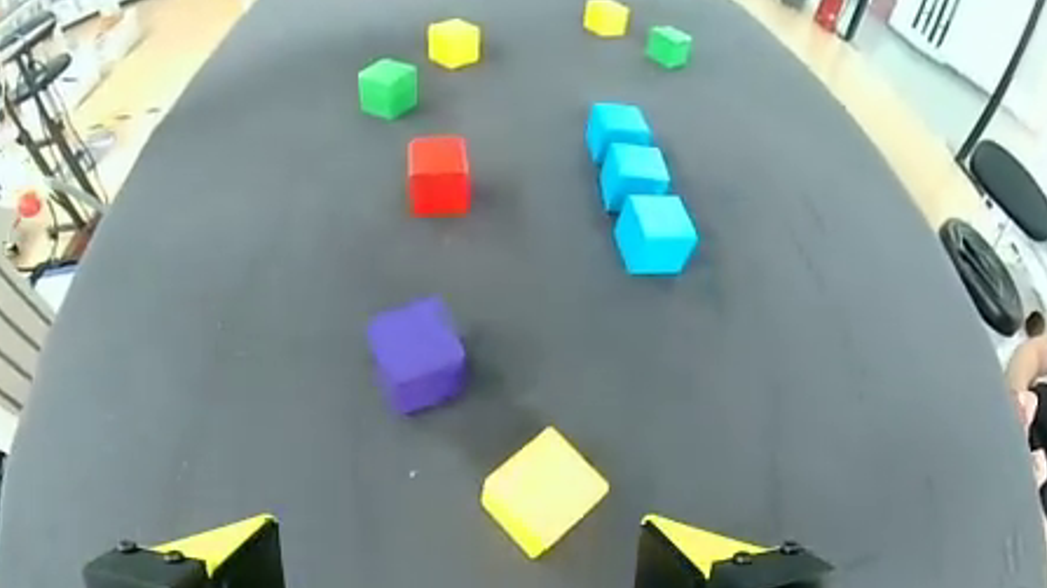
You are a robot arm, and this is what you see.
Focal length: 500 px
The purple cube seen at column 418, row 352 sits 18.0 cm from the camera.
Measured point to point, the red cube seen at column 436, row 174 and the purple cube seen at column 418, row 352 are 10.4 cm apart.
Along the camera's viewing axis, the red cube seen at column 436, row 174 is 23.4 cm out.
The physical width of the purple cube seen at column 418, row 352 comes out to 3.3 cm.
